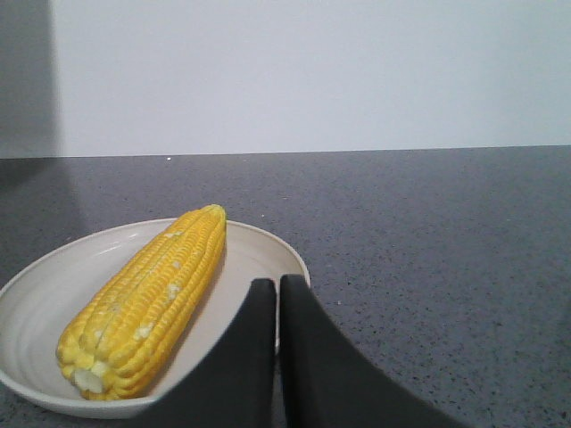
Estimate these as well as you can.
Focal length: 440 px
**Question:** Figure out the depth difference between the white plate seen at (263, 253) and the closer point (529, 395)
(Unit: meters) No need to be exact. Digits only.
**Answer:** 0.09

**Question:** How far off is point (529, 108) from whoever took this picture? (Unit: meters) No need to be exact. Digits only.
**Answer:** 0.63

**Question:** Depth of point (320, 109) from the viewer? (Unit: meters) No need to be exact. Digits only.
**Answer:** 0.62

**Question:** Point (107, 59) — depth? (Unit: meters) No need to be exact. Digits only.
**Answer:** 0.59

